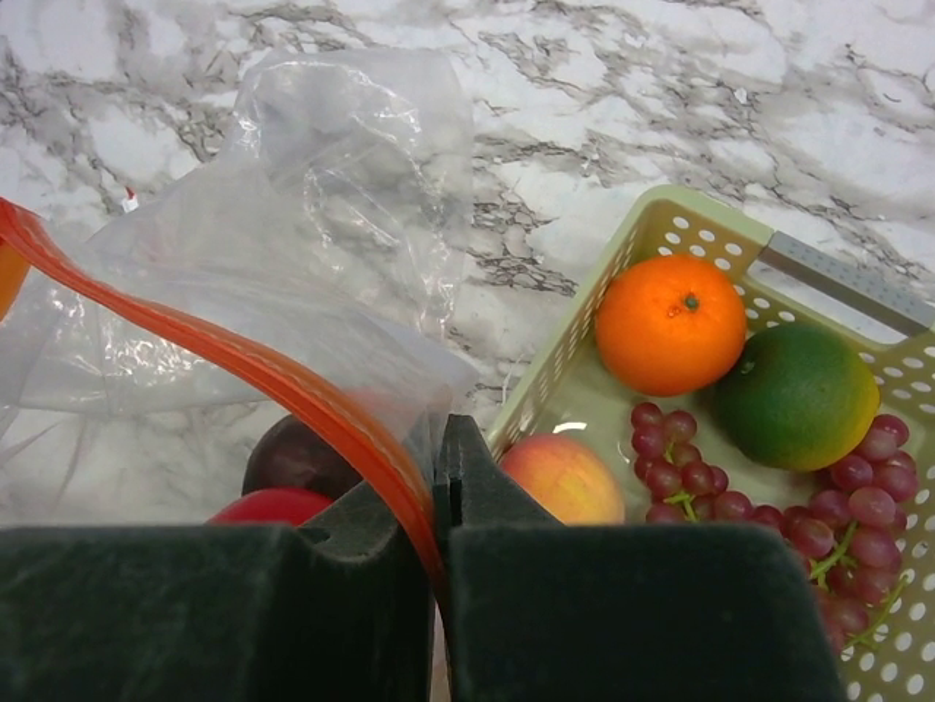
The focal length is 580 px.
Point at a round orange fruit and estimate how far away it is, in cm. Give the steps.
Pixel: (669, 325)
Endpoints: (596, 325), (745, 325)
Span in pixels = 745 - 596 = 149 px
Physical span: about 7.3 cm
Depth = focal length * physical span / span in pixels = 580 * 7.3 / 149 = 28.4 cm
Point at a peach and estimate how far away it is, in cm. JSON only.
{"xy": [560, 471], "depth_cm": 26.7}
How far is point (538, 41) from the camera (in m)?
0.417
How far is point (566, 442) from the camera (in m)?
0.279
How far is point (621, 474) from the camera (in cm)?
32.6
